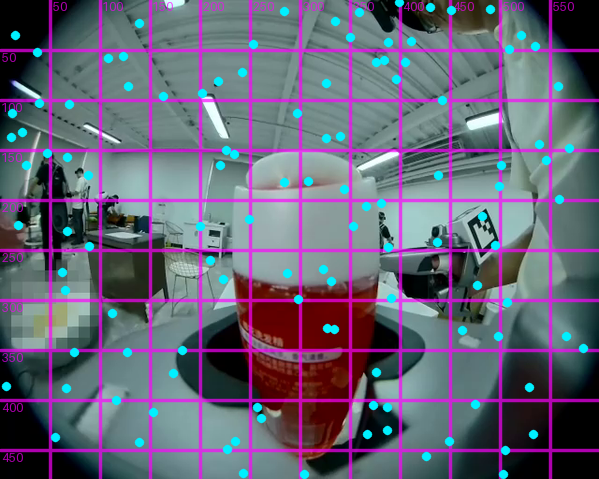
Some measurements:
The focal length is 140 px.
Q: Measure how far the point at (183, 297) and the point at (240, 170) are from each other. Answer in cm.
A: 325 cm
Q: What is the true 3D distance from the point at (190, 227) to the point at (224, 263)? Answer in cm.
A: 117 cm
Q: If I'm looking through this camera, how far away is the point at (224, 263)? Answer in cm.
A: 275 cm
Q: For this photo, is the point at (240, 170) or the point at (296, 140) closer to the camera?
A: The point at (296, 140)
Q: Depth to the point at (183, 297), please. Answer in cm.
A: 136 cm
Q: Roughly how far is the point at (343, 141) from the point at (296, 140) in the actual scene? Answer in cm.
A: 100 cm
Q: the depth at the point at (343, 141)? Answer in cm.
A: 244 cm
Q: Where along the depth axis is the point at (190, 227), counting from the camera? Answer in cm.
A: 271 cm
